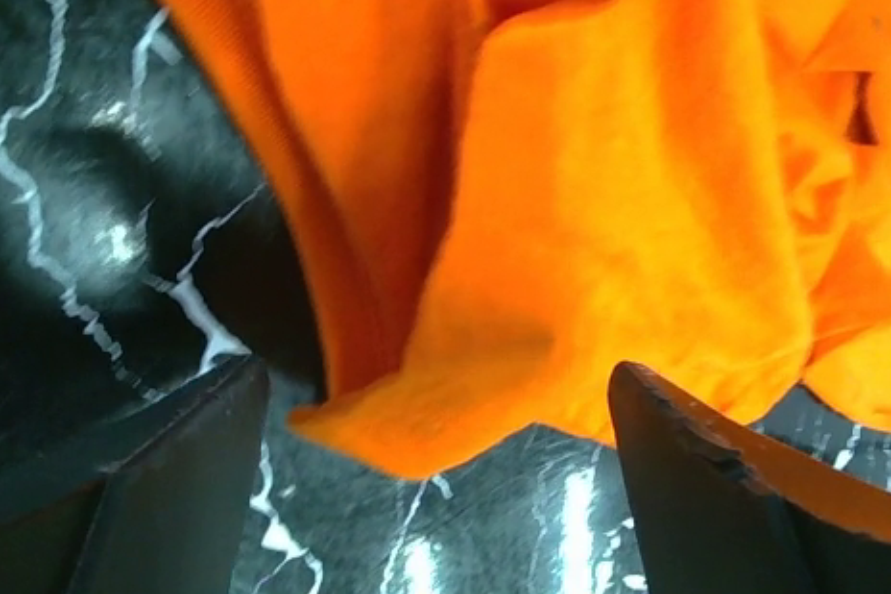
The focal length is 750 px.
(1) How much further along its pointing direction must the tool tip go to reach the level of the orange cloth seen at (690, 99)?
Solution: Around 0.054 meters to go.
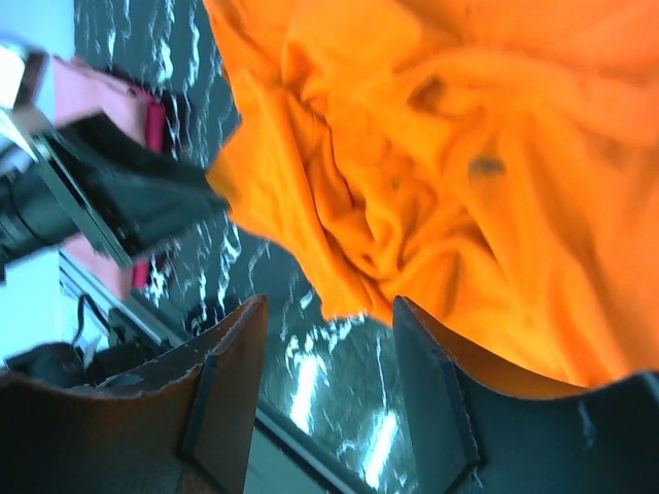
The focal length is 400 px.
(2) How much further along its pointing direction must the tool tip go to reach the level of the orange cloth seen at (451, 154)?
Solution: Around 0.114 meters to go.
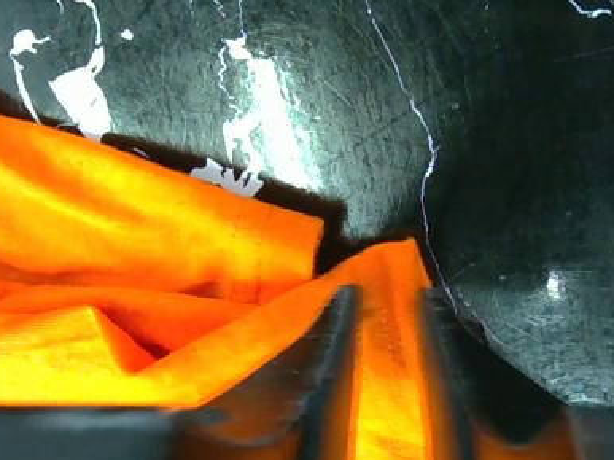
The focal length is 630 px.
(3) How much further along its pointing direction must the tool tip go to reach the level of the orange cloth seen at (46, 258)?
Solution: Around 0.019 meters to go.
